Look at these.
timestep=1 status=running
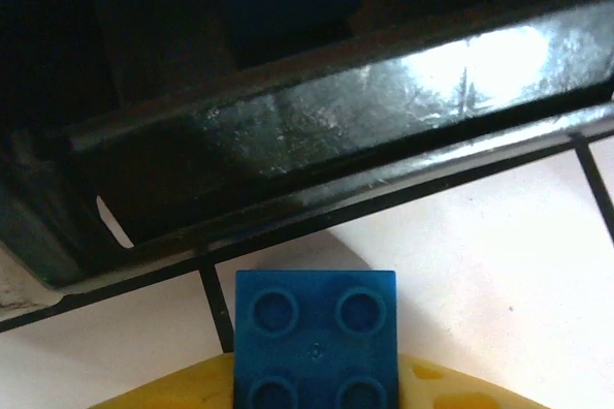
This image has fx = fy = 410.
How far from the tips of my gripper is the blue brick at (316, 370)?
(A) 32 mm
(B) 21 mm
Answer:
B
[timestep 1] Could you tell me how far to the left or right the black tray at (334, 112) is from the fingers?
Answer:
4 mm to the right
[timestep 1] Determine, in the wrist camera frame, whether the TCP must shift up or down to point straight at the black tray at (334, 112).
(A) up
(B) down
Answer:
A
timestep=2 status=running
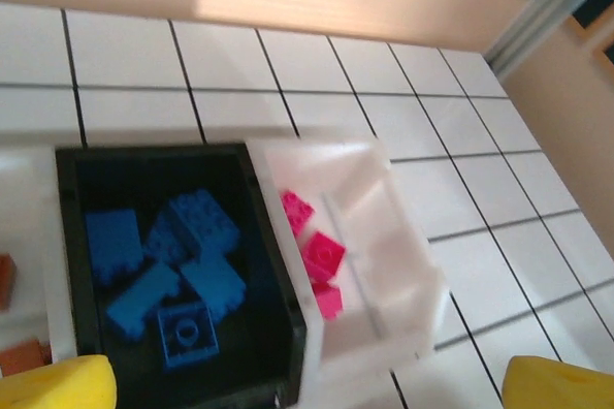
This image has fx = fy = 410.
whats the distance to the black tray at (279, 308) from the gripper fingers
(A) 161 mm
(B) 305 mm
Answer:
A
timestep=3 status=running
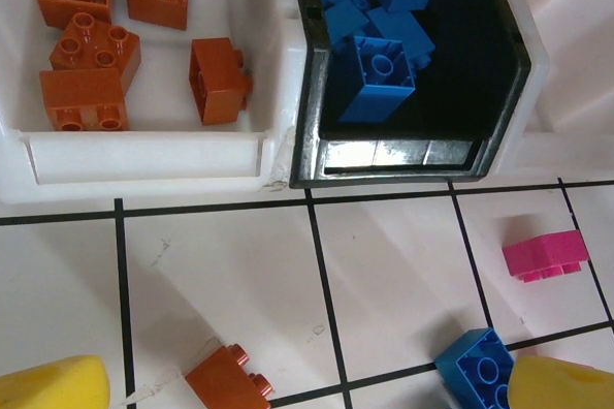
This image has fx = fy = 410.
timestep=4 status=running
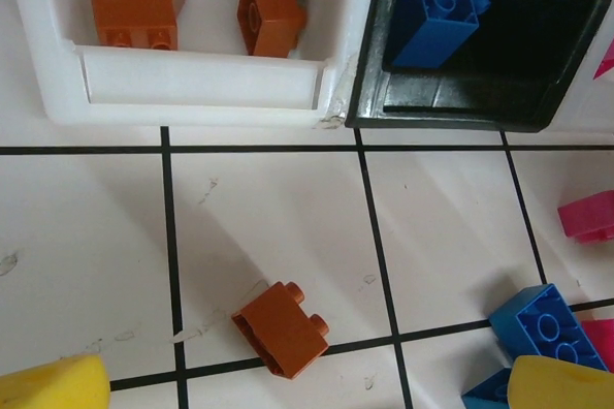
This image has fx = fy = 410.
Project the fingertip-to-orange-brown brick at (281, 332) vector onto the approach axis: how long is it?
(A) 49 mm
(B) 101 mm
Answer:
A
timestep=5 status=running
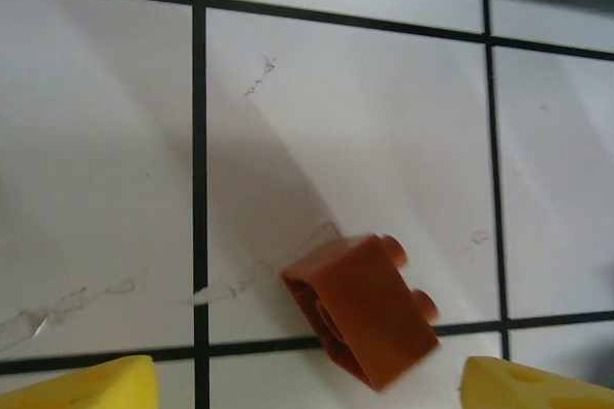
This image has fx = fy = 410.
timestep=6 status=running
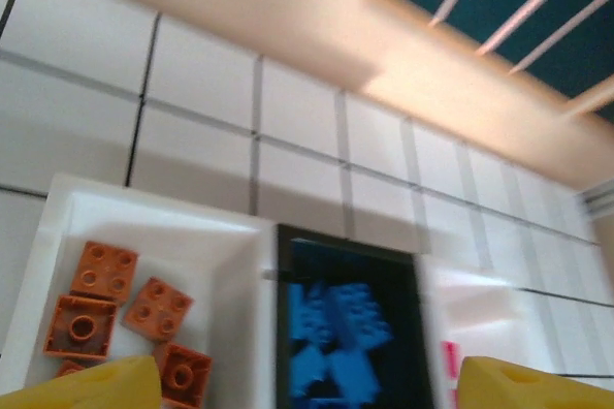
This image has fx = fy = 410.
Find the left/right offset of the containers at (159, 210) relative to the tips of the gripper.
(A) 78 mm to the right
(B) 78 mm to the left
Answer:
B
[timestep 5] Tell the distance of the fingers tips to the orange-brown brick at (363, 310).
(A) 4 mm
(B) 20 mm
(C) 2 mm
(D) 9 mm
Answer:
B
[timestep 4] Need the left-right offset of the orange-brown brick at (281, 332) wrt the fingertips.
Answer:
9 mm to the left
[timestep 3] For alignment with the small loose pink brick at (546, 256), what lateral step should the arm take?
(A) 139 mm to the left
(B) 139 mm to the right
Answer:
B
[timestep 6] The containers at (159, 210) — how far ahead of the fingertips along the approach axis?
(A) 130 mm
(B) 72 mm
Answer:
A
